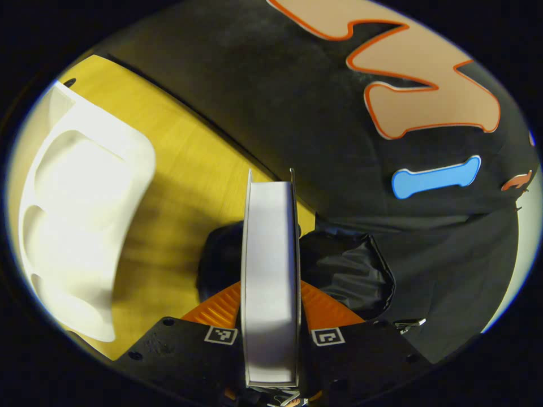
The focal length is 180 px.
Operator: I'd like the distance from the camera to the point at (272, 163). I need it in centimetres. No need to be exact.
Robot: Approximately 42 cm.
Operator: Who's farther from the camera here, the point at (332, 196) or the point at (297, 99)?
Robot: The point at (332, 196).
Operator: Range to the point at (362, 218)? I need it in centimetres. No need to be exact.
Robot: Approximately 62 cm.
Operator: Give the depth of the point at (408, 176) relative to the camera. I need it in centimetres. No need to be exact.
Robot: Approximately 35 cm.
